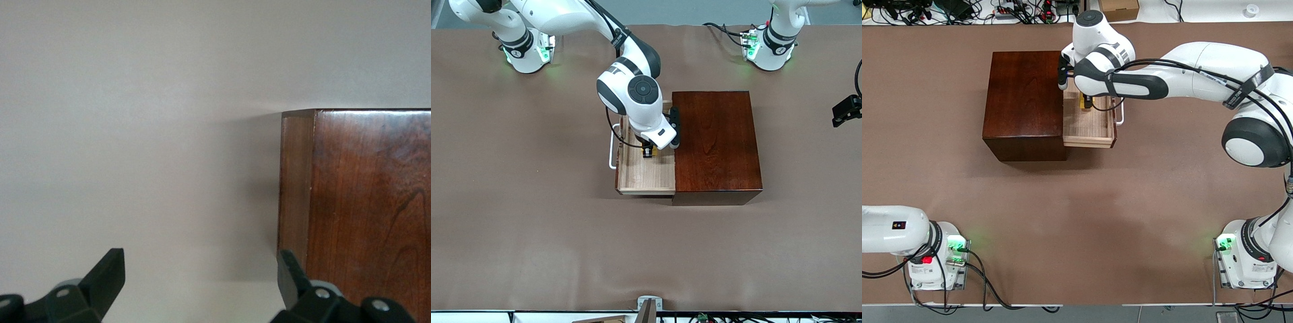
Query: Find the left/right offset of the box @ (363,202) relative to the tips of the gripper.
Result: Right 0.225 metres.
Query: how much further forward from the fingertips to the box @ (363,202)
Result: 0.216 metres.
